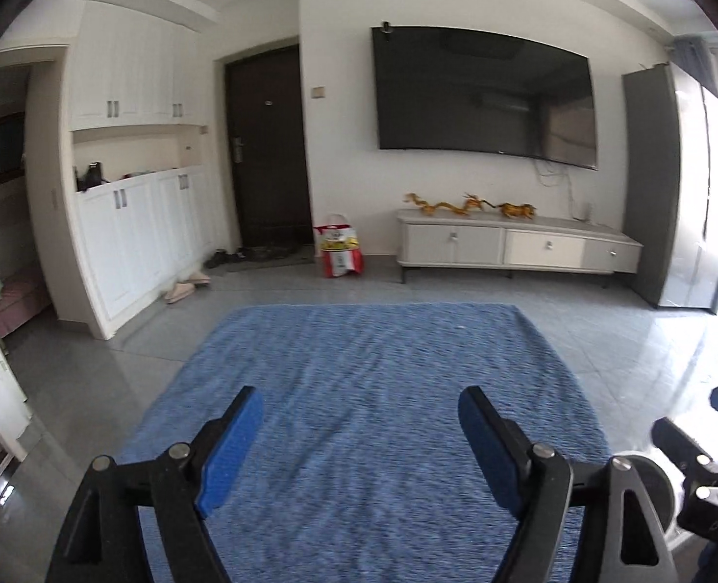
(1) the depth at the blue cloth at (376, 394)? (in centimetres) Return JSON.
Solution: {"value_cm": 35.7}
(2) Which has the larger distance to the camera, the point at (173, 336) or the point at (273, 551)? Return JSON.
Solution: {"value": "point at (173, 336)"}
(3) The point at (440, 256) is less than 76 cm from camera, true? Return JSON.
Solution: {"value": false}
(4) Now determine: the point at (210, 388) or the point at (323, 471), which is farther from the camera? Return JSON.
Solution: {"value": "point at (210, 388)"}
(5) Which is the more distant of the point at (565, 171) and the point at (256, 93)? Return JSON.
Solution: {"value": "point at (256, 93)"}
